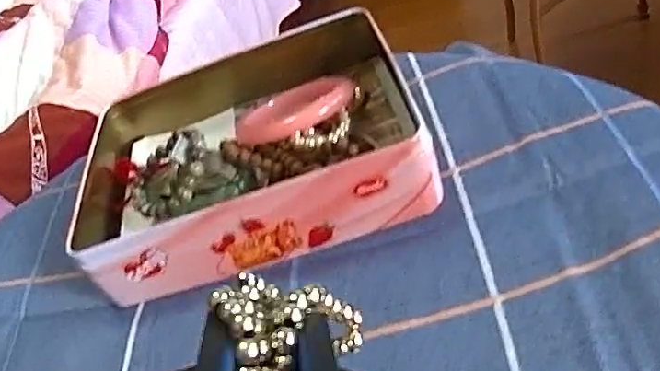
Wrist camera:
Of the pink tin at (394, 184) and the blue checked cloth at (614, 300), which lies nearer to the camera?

blue checked cloth

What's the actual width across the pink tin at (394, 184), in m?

0.215

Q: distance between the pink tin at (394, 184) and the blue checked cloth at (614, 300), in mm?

117

